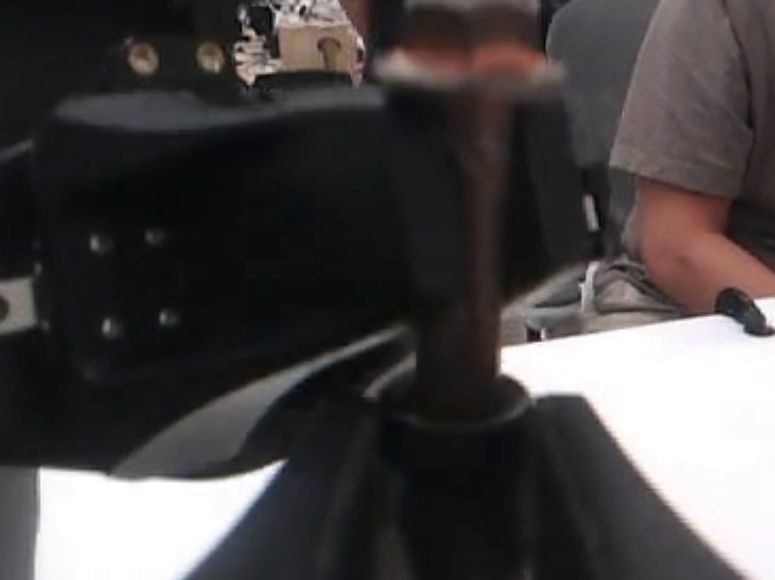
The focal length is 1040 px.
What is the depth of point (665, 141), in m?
0.945
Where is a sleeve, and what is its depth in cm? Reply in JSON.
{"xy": [684, 137], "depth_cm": 93.6}
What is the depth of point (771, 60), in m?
0.912
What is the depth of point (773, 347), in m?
0.783
